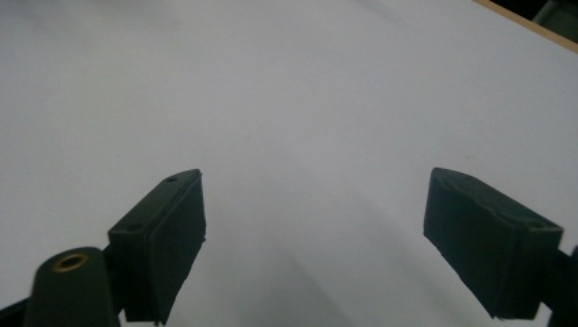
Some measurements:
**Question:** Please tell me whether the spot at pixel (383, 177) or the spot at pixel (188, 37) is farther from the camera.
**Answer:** the spot at pixel (188, 37)

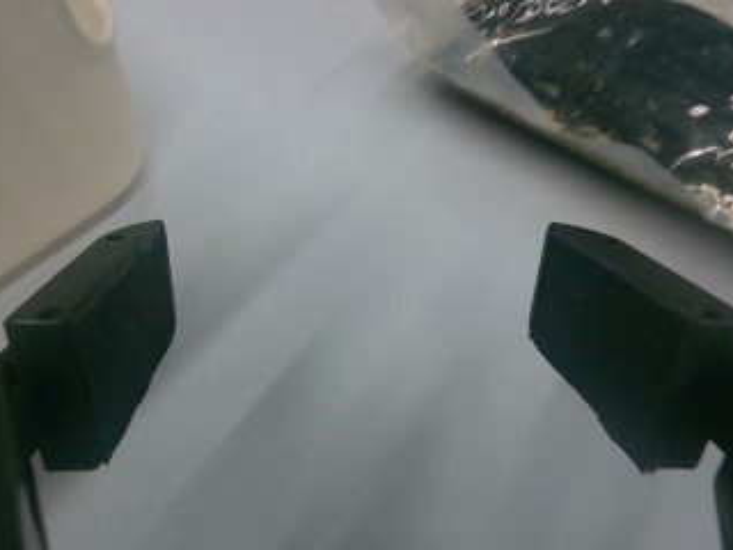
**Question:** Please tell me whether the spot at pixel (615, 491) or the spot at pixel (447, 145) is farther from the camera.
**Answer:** the spot at pixel (447, 145)

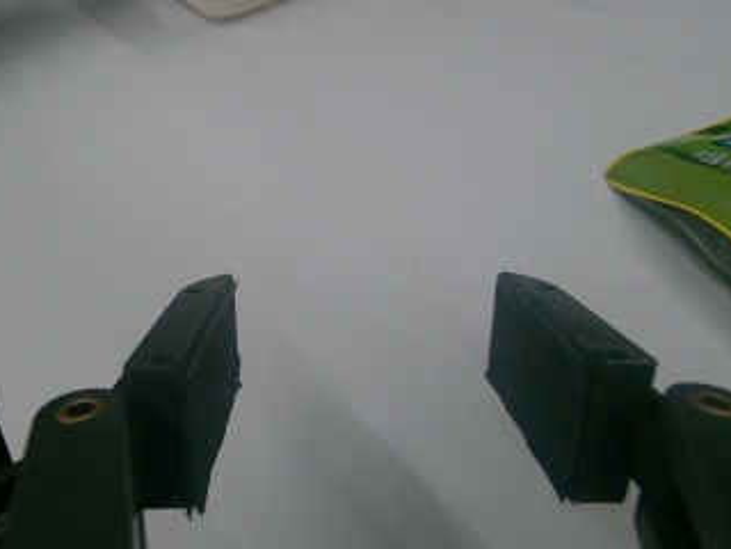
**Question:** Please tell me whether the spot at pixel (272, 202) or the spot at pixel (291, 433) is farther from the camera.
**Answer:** the spot at pixel (272, 202)

